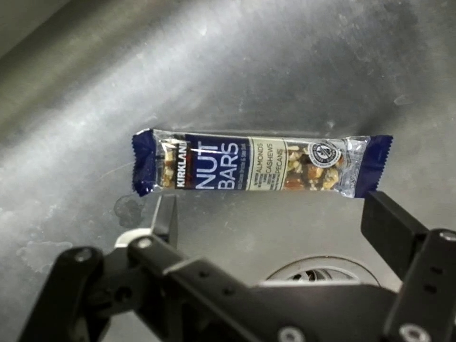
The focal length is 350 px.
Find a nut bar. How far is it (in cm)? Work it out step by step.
Location: (185, 160)
Edge pixels: (134, 162), (384, 164)
Size in pixels = √((384 − 134)² + (164 − 162)²) = 250 px
True size ≈ 16.1 cm
Depth = focal length × true size / size in pixels = 350 × 16.1 / 250 = 22.5 cm
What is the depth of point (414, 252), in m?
0.122
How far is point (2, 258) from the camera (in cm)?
23.8
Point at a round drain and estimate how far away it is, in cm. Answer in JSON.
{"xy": [316, 269], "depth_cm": 26.8}
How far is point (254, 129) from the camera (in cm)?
22.5
